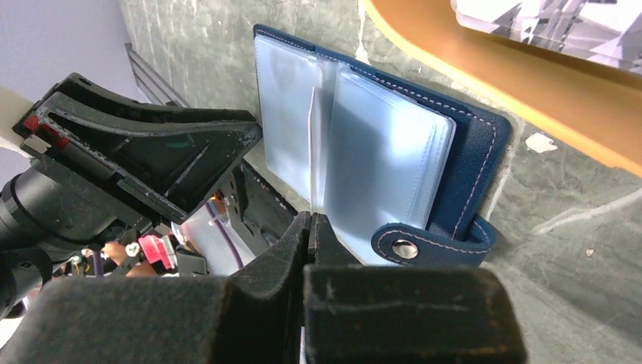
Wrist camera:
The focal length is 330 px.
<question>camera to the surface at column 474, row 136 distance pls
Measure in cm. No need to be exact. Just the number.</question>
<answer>11</answer>
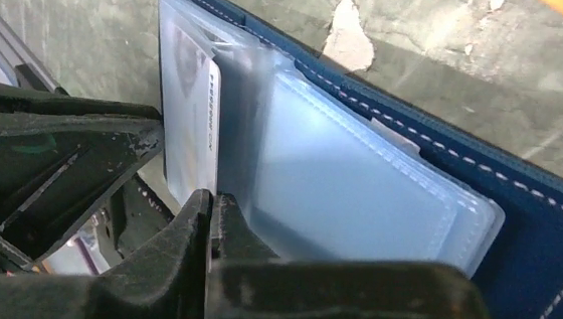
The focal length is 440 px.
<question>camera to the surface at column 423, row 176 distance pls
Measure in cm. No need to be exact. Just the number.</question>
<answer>9</answer>
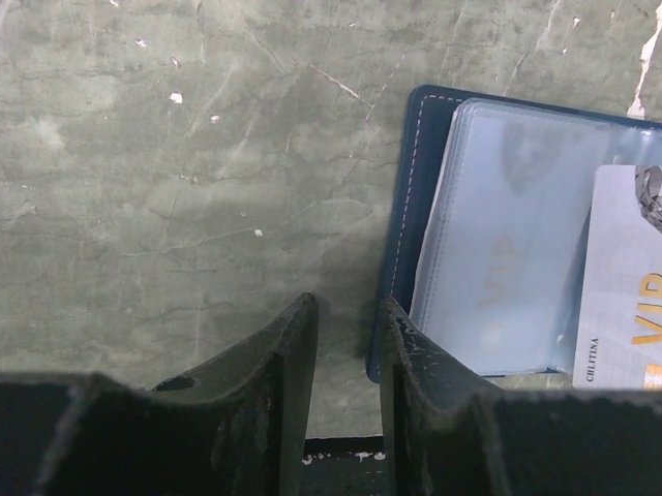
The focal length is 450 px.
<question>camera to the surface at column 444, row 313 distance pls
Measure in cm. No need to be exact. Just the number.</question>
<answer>15</answer>
